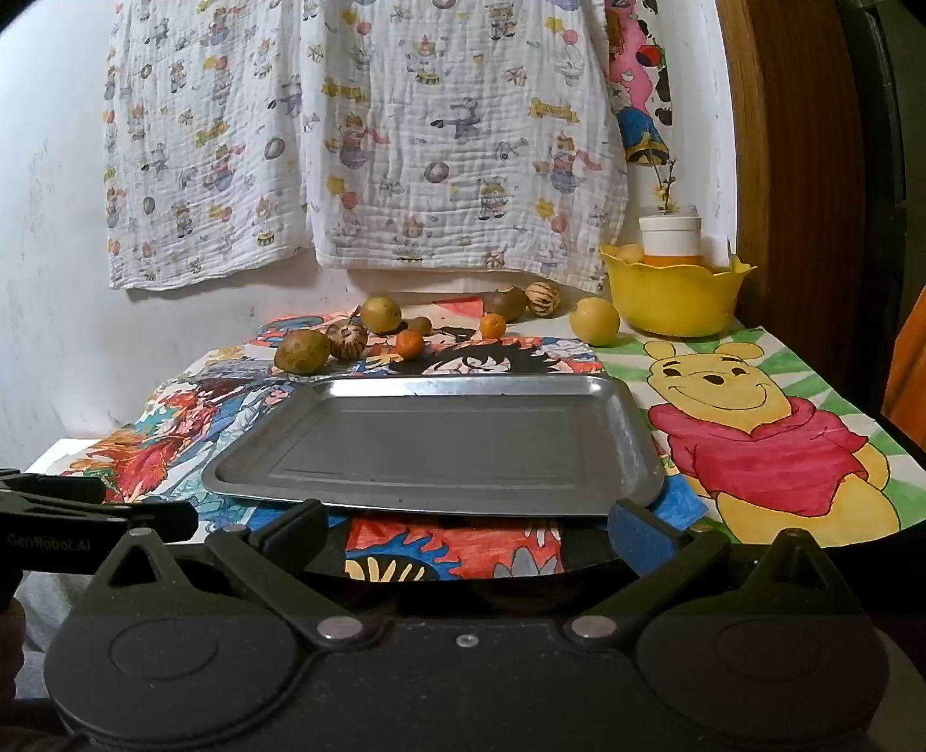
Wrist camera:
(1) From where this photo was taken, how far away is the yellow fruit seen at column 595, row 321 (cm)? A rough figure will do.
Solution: 47 centimeters.
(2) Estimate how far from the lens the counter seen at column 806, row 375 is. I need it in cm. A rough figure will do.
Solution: 37 centimeters.
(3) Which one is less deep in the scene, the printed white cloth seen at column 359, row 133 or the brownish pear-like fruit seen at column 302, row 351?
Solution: The brownish pear-like fruit.
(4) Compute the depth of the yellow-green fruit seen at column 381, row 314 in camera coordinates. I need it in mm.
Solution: 574 millimeters.
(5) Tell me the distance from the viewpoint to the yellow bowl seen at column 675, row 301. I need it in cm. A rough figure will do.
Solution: 46 centimeters.
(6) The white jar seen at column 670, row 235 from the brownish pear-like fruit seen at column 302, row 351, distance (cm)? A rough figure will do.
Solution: 45 centimeters.
